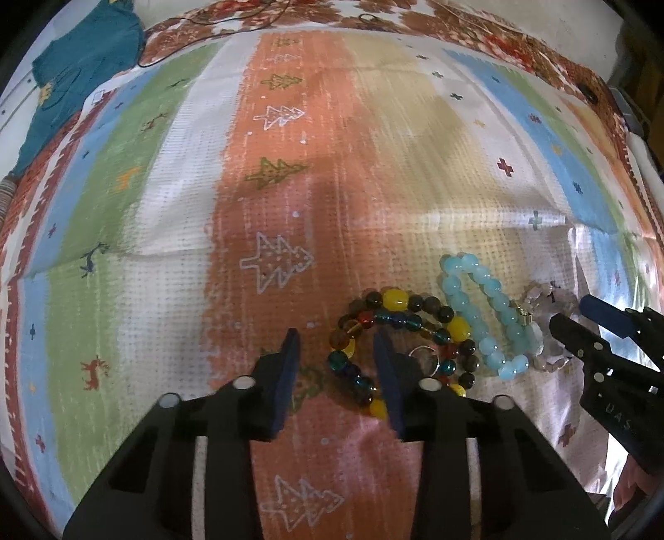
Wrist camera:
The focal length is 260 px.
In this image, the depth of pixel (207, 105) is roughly 18.5 cm.
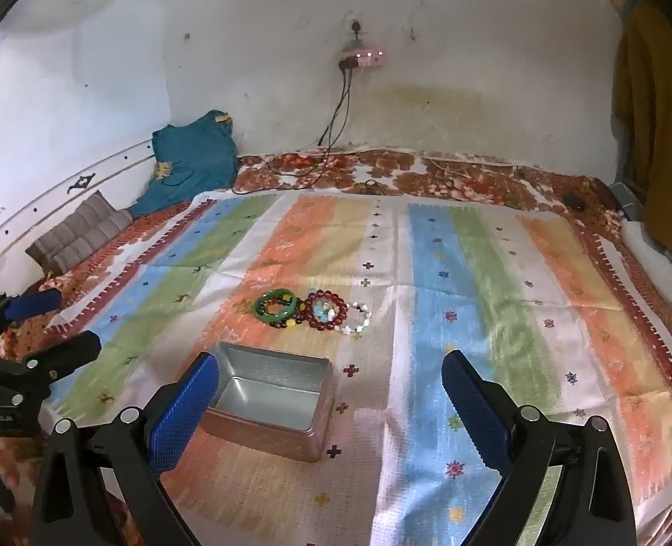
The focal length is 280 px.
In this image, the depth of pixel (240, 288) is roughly 49.1 cm.
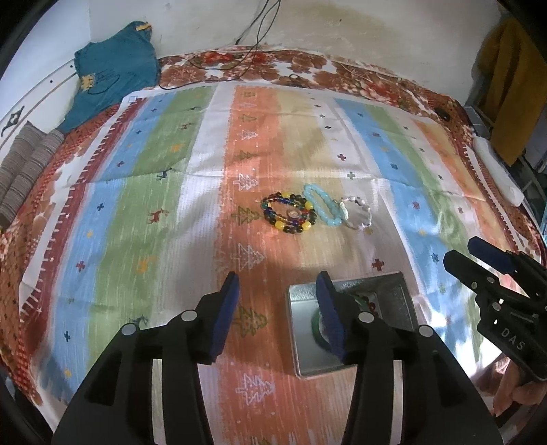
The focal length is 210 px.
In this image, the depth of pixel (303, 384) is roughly 18.6 cm.
